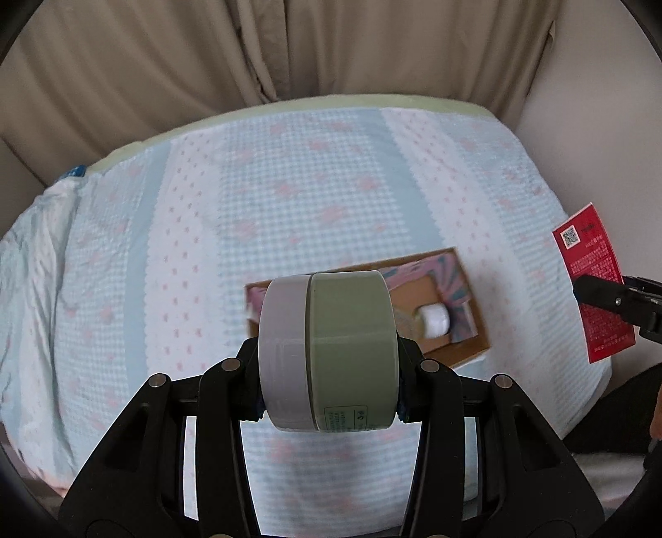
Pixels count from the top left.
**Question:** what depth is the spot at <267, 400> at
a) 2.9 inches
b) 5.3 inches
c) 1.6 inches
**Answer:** a)

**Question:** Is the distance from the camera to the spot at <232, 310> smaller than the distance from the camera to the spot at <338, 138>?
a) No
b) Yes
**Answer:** b)

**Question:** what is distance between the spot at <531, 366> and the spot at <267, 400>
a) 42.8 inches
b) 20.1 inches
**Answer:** b)

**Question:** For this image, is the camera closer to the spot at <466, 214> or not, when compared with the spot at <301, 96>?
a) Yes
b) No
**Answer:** a)

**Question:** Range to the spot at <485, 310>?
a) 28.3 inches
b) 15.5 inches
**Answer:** b)

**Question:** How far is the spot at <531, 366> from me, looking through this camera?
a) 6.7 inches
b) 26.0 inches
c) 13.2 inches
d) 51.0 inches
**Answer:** c)

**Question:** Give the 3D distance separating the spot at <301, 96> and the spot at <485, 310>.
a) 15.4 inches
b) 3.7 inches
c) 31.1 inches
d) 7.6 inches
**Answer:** c)

